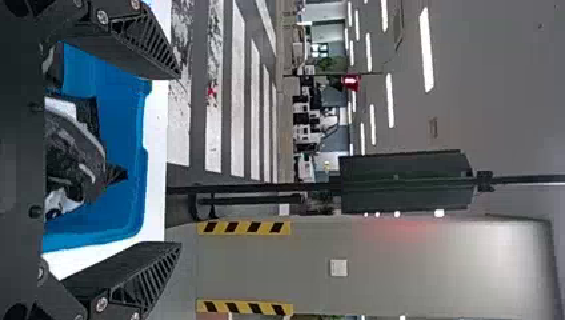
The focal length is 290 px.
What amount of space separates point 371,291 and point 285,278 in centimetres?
66.4

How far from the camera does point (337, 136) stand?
891.7cm

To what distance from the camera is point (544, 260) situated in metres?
2.055

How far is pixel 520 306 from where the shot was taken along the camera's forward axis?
6.745 ft

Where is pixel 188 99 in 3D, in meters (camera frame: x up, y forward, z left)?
(0.489, 2.378, 0.811)

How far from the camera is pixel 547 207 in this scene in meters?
2.115

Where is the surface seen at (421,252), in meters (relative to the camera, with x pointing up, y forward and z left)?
(-0.715, 2.187, -1.023)

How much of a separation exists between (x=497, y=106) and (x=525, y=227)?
1221 millimetres

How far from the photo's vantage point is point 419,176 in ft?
5.170

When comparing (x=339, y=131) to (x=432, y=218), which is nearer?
(x=432, y=218)

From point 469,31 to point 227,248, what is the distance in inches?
134.89

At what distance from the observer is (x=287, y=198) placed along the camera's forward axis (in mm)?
2415

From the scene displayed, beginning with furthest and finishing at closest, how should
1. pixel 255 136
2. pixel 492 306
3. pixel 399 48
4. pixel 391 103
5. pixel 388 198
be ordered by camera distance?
pixel 391 103
pixel 399 48
pixel 255 136
pixel 492 306
pixel 388 198

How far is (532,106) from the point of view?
2291mm

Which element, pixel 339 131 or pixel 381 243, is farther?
pixel 339 131

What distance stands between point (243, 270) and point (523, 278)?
2.077 m

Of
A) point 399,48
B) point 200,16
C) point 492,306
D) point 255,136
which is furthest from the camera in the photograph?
point 399,48

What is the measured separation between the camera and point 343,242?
7.480ft

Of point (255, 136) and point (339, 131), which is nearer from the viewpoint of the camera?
point (255, 136)

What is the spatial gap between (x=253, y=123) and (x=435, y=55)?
9.347 ft

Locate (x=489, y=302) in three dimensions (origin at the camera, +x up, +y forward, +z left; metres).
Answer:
(-1.043, 2.086, -1.473)

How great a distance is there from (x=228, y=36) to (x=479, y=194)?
329.4cm

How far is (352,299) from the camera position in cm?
221.6
